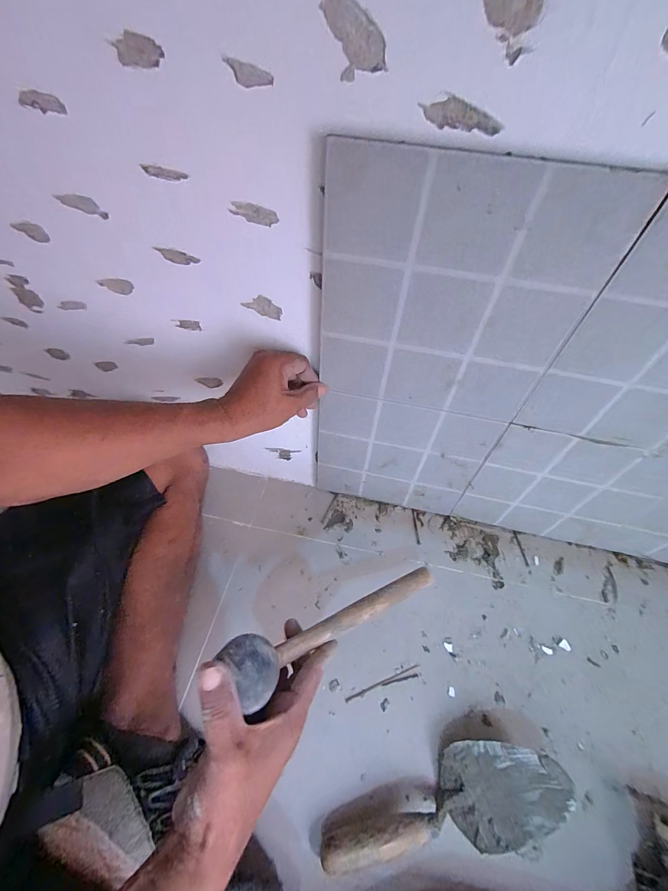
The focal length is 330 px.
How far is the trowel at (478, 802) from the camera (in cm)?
36.3
